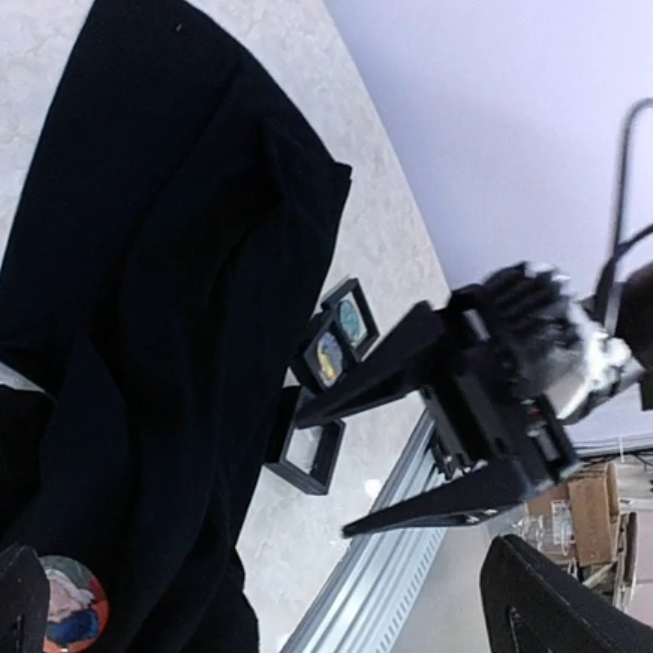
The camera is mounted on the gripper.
Is the cloth at (166, 262) left or right of the robot hand?
left
How far ahead along the tool axis is the cloth at (166, 262) from the TCP (metres)? Number only.
0.270
